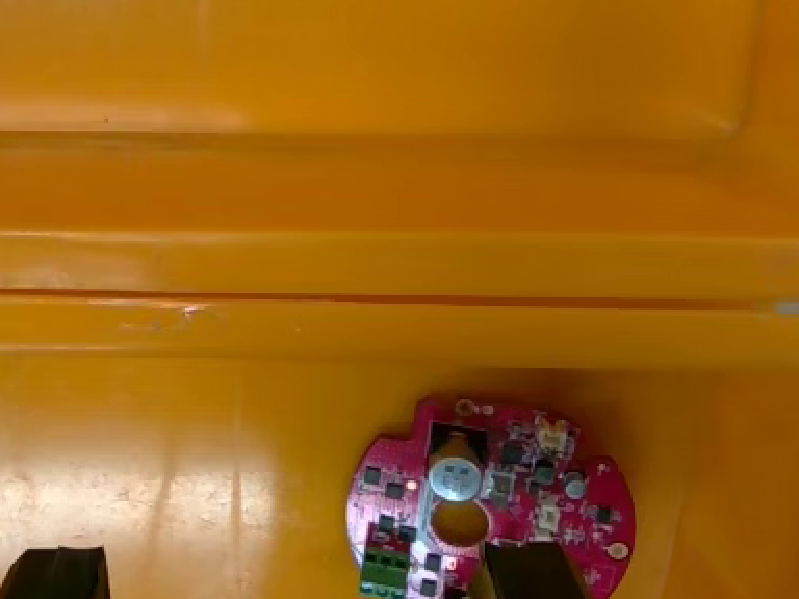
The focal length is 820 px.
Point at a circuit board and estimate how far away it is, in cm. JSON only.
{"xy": [417, 523], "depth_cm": 26.6}
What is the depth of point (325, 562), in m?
0.28
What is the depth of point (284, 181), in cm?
20.6
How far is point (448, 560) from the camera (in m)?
0.27
